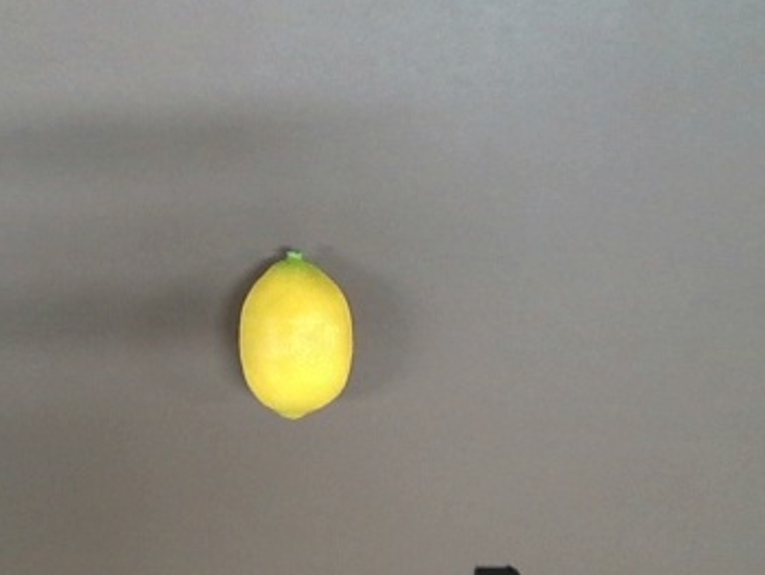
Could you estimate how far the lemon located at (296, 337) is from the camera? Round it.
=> The lemon located at (296, 337) has a depth from the camera of 44 cm.
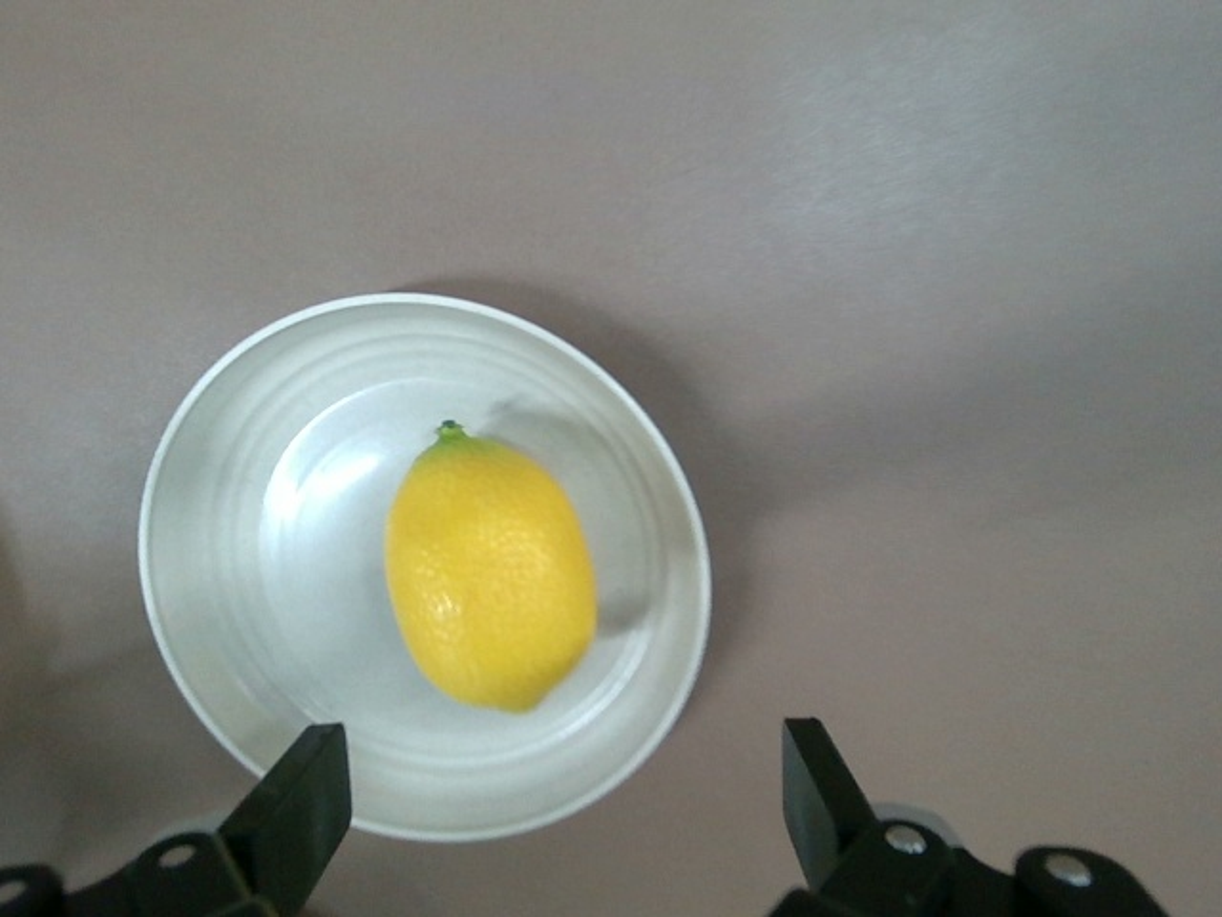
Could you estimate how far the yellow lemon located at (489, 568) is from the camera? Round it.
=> The yellow lemon located at (489, 568) has a depth from the camera of 20 cm.
